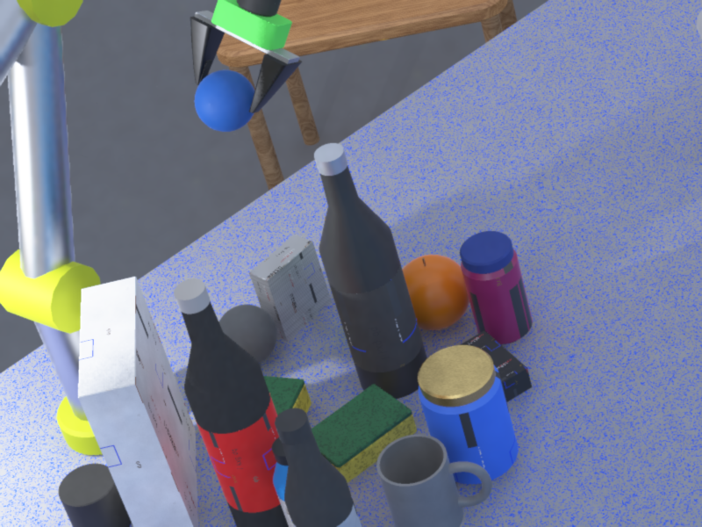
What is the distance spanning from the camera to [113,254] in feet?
11.767

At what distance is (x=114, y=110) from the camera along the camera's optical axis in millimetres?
3927

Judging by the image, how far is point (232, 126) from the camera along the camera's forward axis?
2273mm

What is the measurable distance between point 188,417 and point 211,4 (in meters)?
2.014

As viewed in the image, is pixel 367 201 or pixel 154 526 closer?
pixel 154 526

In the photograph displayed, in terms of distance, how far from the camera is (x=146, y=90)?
395.3 centimetres

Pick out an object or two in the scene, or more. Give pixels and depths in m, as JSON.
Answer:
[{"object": "bottle", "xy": [231, 412], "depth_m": 2.004}, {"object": "cylinder", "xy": [93, 498], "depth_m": 2.126}]

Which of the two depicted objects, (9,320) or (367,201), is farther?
(9,320)

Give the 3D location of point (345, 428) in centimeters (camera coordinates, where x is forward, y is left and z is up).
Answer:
(216.4, 0.6, -16.8)

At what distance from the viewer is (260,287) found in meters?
2.304

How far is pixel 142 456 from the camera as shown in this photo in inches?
80.97

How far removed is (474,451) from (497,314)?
0.201 metres

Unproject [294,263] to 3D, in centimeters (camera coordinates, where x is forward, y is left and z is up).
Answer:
(230.6, 6.2, 0.0)

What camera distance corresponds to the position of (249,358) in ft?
6.616

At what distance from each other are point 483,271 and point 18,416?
0.554 metres

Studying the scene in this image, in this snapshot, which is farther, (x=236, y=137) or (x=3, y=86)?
(x=3, y=86)

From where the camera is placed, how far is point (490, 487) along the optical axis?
204.1 cm

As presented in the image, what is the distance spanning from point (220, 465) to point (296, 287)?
1.047ft
